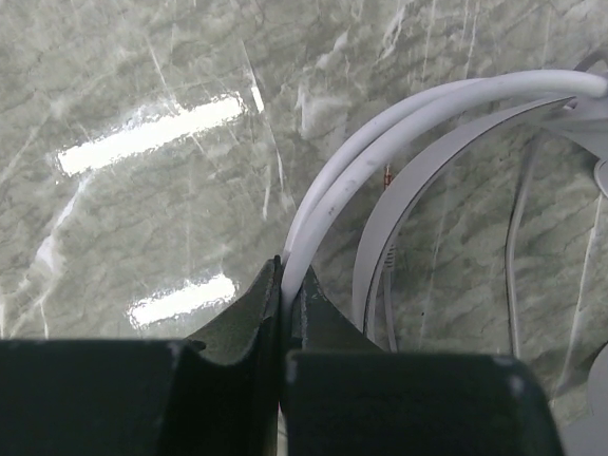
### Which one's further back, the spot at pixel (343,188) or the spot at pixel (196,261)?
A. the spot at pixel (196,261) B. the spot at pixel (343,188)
A

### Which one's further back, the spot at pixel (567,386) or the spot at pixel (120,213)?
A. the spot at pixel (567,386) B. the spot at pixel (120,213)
A

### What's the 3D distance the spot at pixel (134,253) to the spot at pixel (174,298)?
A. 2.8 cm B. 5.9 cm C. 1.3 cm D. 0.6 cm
A

